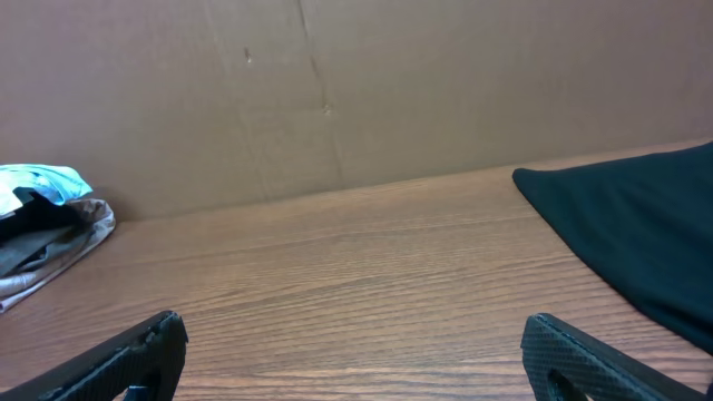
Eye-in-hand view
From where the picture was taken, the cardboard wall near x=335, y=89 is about 23.2 in away.
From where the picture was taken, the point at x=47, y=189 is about 21.2 in away.
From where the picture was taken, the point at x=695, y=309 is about 11.3 in away.
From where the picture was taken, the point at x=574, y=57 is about 21.5 in away.
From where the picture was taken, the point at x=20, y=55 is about 23.0 in away.
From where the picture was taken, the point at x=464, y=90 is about 22.8 in away.
